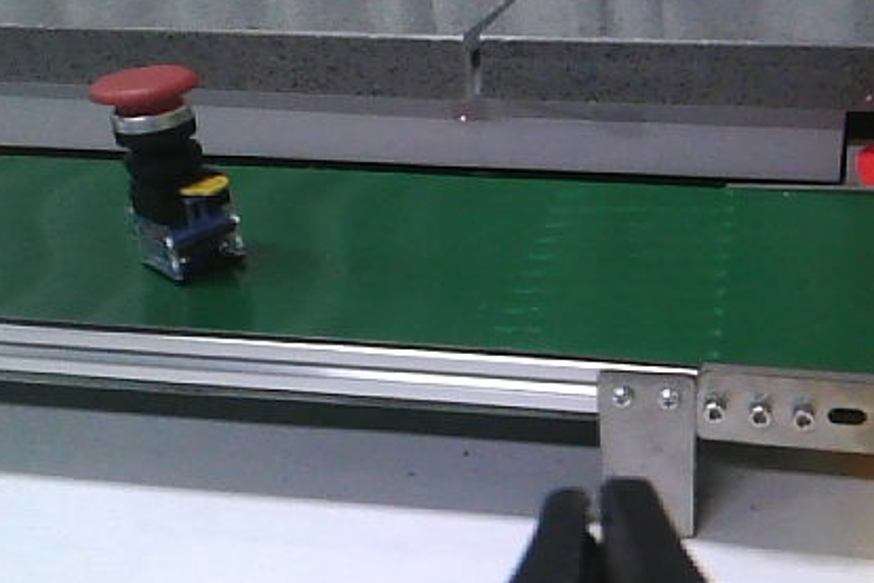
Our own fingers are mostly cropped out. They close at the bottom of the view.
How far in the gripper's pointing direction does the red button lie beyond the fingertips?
Estimated 0.275 metres.
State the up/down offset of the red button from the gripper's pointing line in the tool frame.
Offset is 0.005 metres up.
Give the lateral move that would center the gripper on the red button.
Around 0.160 metres to the left.
